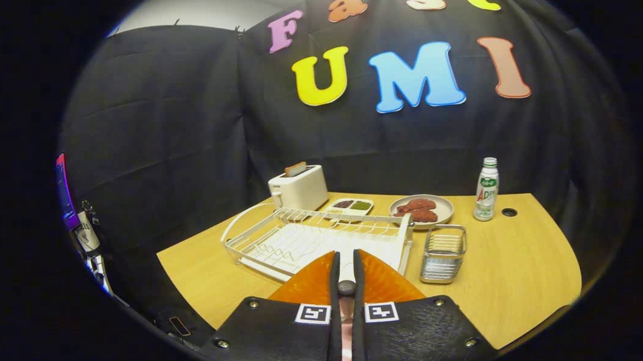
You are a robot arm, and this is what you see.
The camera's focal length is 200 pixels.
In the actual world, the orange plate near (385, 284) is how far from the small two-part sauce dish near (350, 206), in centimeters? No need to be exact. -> About 62 cm
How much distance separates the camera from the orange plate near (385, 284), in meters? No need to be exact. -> About 0.09 m
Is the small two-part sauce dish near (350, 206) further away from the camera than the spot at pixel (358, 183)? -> No
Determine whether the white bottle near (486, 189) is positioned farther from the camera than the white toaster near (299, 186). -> No
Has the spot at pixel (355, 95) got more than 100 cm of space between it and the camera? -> No
